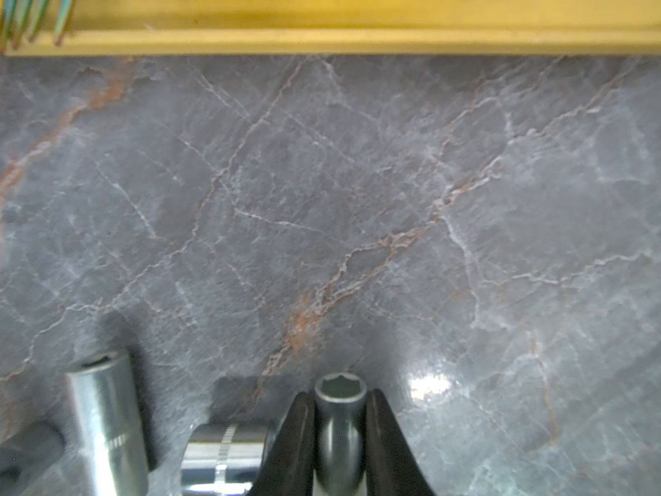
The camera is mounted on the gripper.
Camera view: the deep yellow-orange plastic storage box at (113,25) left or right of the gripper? Pretty sure it's left.
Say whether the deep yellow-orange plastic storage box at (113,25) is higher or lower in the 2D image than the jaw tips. The deep yellow-orange plastic storage box at (113,25) is higher in the 2D image.
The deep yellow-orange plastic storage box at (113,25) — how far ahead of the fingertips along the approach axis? 0.042m ahead.
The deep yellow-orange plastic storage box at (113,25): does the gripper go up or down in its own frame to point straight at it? Move up.
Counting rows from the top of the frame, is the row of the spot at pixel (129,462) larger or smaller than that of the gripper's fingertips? The row number is larger for the spot at pixel (129,462).
